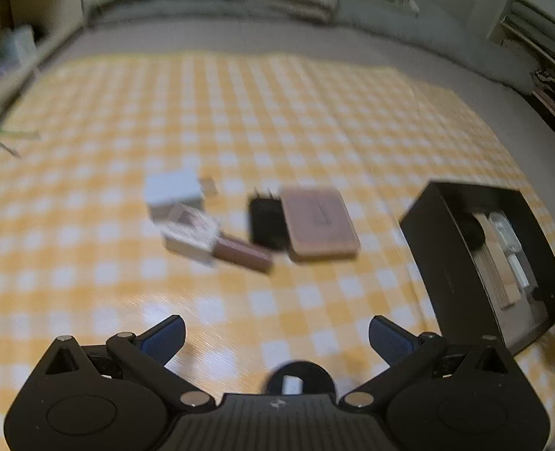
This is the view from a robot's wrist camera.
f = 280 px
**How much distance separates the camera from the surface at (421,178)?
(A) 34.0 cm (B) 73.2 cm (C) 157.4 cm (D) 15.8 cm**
(A)

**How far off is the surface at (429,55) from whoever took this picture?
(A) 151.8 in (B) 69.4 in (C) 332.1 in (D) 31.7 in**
(D)

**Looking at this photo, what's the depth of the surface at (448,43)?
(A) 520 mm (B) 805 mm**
(B)

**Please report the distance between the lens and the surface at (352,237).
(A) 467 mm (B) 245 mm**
(B)

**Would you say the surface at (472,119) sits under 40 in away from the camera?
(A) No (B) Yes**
(B)

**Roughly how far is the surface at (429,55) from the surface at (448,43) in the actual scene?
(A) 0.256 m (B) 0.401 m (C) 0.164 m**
(C)

